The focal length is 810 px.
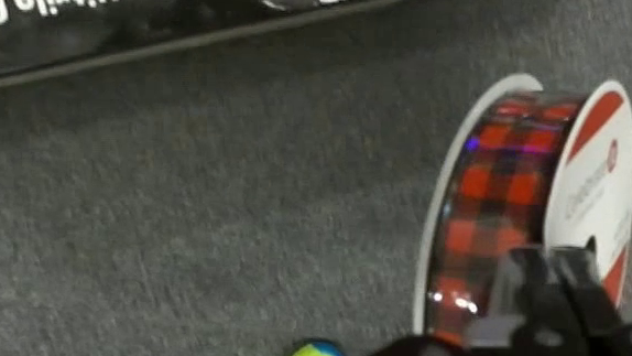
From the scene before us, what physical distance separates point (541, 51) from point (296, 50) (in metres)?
0.10

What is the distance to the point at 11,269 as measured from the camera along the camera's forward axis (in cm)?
30.2

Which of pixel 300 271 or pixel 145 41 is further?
pixel 300 271

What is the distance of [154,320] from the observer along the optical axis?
312 mm

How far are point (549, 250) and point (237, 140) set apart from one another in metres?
0.17

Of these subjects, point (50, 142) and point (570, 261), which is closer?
point (570, 261)

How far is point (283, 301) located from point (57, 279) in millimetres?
82

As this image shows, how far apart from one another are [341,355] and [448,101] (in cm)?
11.0

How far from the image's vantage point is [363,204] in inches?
12.60

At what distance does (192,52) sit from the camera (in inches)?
11.96

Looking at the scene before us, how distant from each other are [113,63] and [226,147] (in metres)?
0.05

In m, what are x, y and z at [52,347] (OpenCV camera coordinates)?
(-0.096, 0.063, 0.307)

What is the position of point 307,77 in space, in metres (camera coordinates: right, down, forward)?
(-0.003, -0.038, 0.311)

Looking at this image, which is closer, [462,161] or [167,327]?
[462,161]

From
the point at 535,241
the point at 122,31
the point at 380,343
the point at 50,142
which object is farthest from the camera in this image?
the point at 380,343

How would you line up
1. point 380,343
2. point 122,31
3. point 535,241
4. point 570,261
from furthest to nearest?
1. point 380,343
2. point 122,31
3. point 535,241
4. point 570,261

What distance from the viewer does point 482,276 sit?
0.603 feet

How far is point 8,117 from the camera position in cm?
29.7

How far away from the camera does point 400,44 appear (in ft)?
1.03

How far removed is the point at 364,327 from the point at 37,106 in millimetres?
147

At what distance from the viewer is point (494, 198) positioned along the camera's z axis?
0.610 ft

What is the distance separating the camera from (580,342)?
12.1 centimetres

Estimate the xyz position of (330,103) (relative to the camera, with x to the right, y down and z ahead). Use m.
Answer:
(0.006, -0.029, 0.314)
